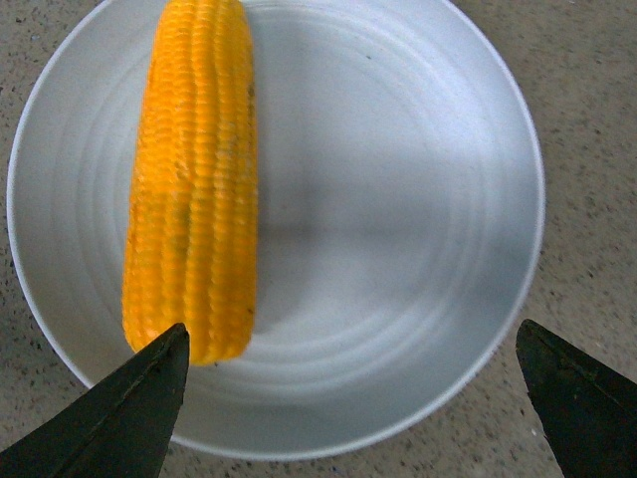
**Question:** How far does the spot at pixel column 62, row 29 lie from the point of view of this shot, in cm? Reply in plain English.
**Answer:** Seen from the camera, the spot at pixel column 62, row 29 lies at a depth of 20.2 cm.

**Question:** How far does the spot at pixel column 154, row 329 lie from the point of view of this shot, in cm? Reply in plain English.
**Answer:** Seen from the camera, the spot at pixel column 154, row 329 lies at a depth of 13.6 cm.

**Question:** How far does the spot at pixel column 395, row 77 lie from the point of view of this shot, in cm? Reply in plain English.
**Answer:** Seen from the camera, the spot at pixel column 395, row 77 lies at a depth of 19.5 cm.

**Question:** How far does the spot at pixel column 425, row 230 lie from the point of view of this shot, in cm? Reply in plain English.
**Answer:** Seen from the camera, the spot at pixel column 425, row 230 lies at a depth of 18.5 cm.

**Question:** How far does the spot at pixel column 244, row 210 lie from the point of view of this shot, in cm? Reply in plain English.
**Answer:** Seen from the camera, the spot at pixel column 244, row 210 lies at a depth of 15.0 cm.

